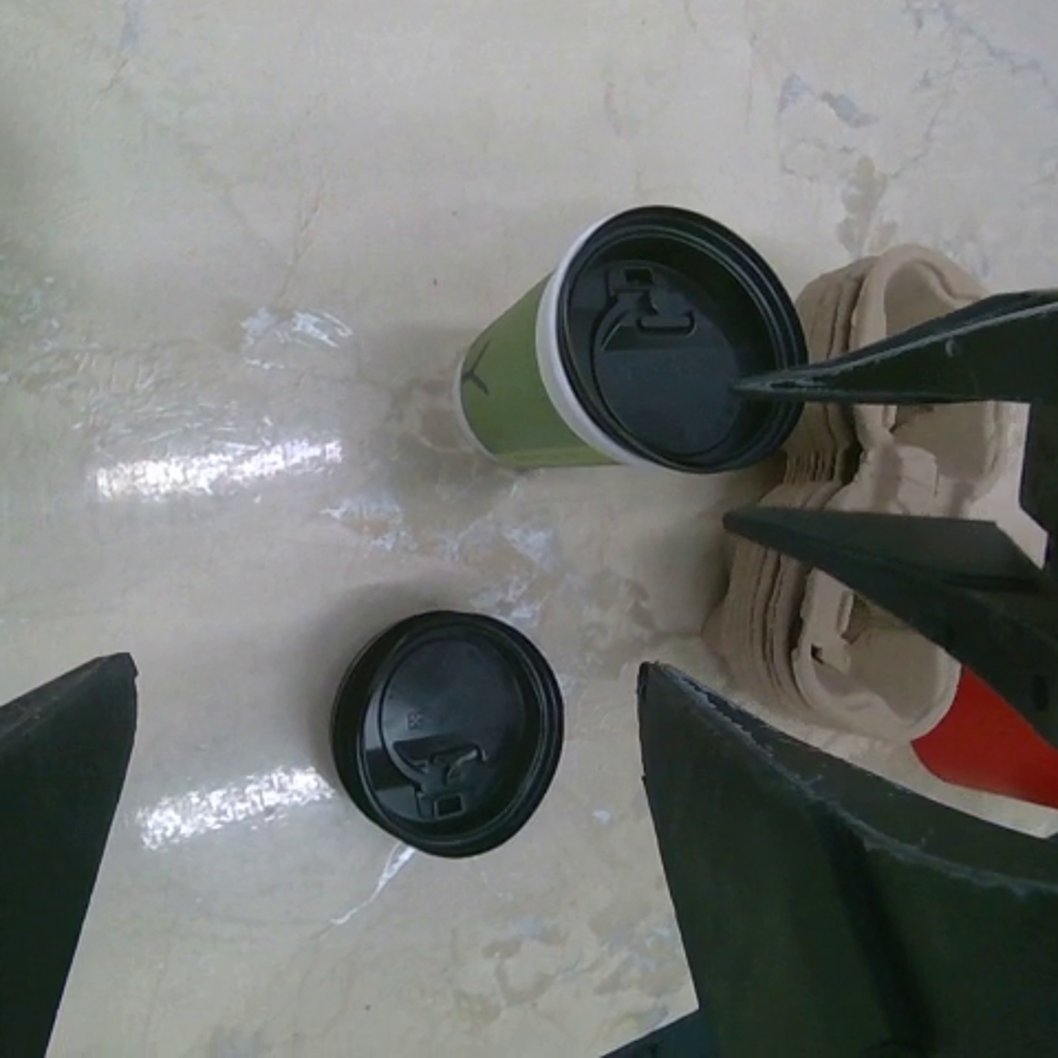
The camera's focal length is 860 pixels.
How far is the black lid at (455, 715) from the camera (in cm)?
33.0
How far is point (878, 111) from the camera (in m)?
0.487
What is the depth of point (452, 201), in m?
0.381
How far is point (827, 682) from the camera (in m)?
0.357
